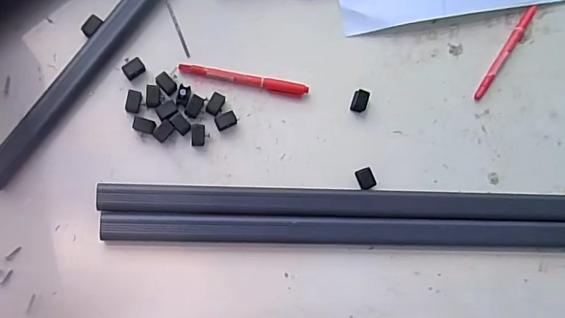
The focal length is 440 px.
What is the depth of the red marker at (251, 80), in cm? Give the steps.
Edge pixels: (177, 66), (308, 92)
Physical size across the view ~ 14.2 cm
Apparent size = sqrt((308 - 177)**2 + (92 - 66)**2) = 134 px
Depth = focal length * physical size / apparent size = 440 * 14.2 / 134 = 46.6 cm
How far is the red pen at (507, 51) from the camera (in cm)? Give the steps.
Edge pixels: (535, 5), (475, 101)
Physical size across the view ~ 12.4 cm
Apparent size = sqrt((535 - 475)**2 + (101 - 5)**2) = 113 px
Depth = focal length * physical size / apparent size = 440 * 12.4 / 113 = 48.3 cm
